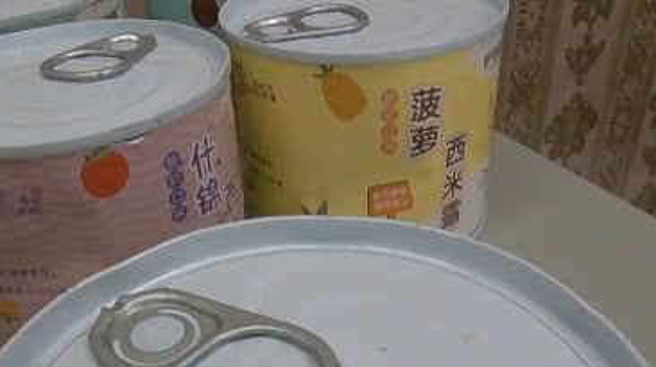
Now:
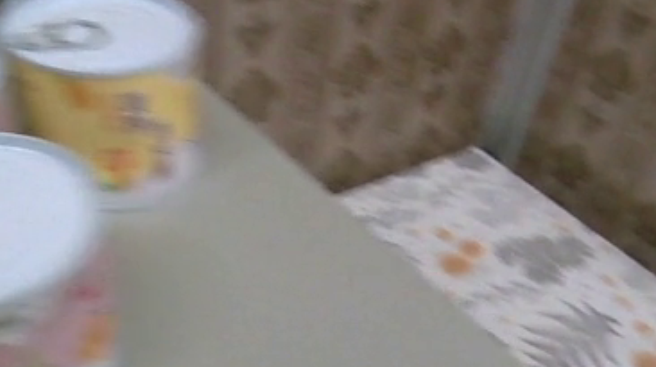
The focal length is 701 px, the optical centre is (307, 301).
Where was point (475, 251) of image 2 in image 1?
out of view
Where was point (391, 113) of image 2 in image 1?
[609, 174]
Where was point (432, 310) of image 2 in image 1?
out of view
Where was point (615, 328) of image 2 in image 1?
out of view
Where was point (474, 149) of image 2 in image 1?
out of view
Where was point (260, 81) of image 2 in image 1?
hidden
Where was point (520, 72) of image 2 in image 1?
out of view
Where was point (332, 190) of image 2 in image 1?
hidden
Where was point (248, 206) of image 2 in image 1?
[574, 264]
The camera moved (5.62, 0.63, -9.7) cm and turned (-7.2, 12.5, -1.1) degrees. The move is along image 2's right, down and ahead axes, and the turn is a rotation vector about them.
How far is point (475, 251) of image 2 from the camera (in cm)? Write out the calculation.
Match in image 1: out of view, so can't triangulate
Depth ~ 84.8 cm
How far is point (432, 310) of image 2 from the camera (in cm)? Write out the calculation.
Match in image 1: out of view, so can't triangulate
Depth ~ 26.6 cm
